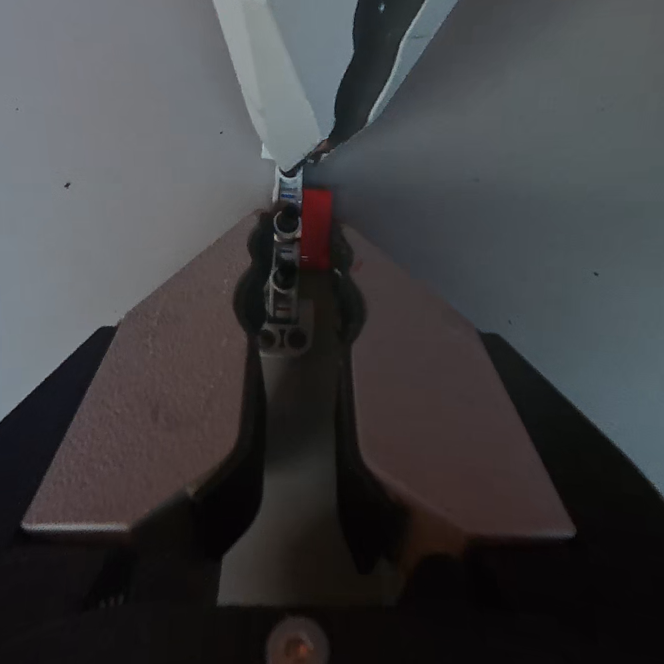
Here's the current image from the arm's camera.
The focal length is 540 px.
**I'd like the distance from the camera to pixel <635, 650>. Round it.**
Approximately 6cm

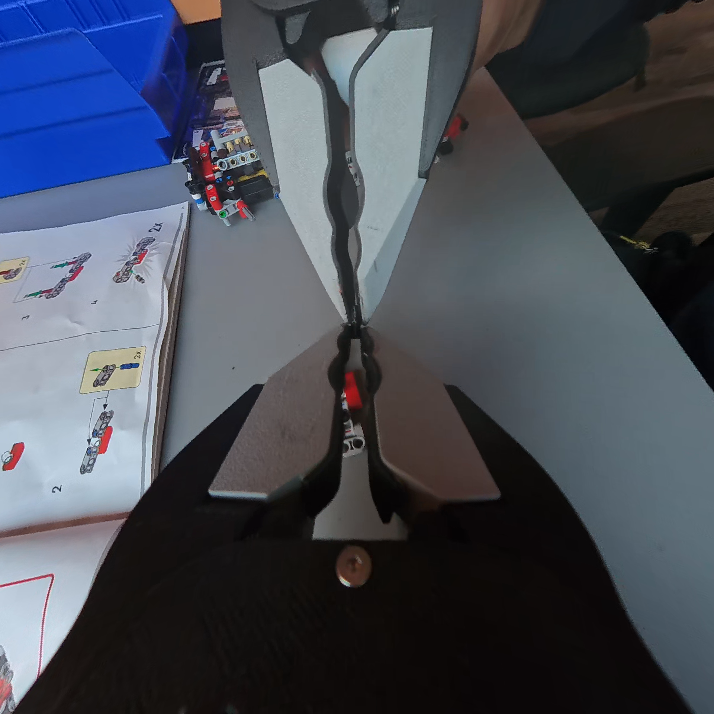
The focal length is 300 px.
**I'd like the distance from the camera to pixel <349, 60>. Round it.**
Approximately 12cm

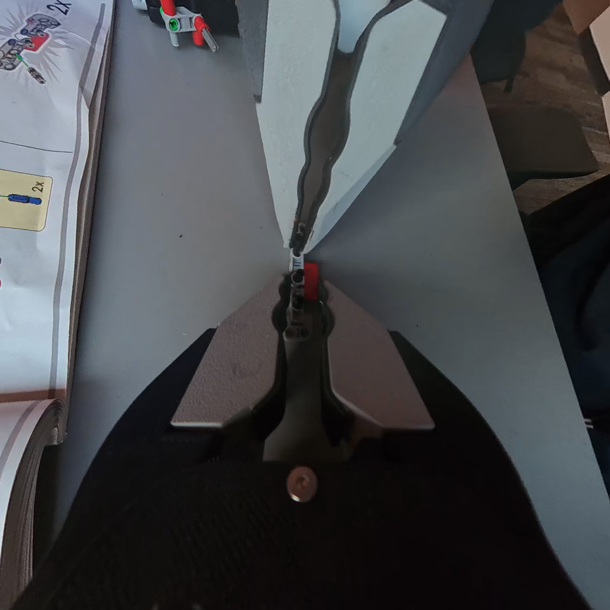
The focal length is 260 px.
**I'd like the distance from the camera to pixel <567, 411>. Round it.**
Approximately 18cm

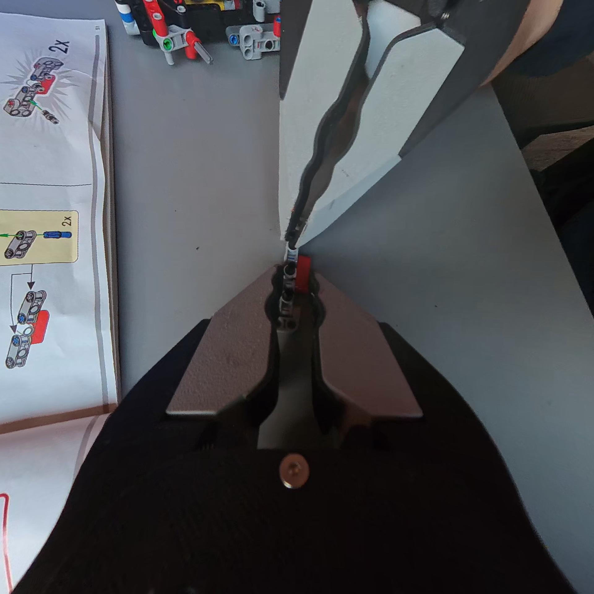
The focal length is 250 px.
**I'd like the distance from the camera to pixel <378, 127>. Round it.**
Approximately 11cm

